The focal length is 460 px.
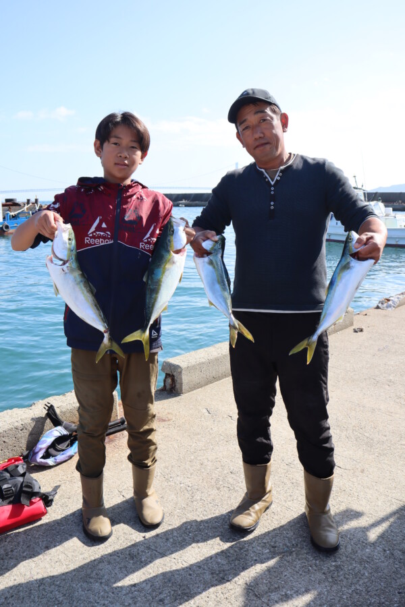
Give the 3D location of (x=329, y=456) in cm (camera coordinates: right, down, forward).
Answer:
(88, 106, 317)

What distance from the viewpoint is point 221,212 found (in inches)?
134

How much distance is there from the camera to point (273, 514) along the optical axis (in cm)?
346

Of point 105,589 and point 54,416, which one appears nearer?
point 105,589

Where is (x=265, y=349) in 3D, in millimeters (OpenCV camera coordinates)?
(441, 323, 3197)

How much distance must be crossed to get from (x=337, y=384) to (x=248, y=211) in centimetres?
356

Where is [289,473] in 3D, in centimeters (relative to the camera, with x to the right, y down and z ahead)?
(75, 147, 397)

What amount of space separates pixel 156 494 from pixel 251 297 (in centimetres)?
177

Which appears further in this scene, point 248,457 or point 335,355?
point 335,355

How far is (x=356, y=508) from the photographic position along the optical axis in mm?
3484

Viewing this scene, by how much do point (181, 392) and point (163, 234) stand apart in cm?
297

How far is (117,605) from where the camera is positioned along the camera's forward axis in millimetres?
2621

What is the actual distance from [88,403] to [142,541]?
102cm

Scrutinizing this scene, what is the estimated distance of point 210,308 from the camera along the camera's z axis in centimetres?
1719

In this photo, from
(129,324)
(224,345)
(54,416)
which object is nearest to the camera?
(129,324)

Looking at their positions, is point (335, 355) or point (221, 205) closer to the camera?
point (221, 205)

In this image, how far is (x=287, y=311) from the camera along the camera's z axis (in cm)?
308

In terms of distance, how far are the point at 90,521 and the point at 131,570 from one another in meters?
0.50

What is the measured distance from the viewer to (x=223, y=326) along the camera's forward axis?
14.8 m

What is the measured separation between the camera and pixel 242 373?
3.29m

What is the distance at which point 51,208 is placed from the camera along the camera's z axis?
123 inches

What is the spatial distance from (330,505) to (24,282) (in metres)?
22.1

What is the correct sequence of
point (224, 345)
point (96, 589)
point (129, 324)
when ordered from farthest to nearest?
1. point (224, 345)
2. point (129, 324)
3. point (96, 589)
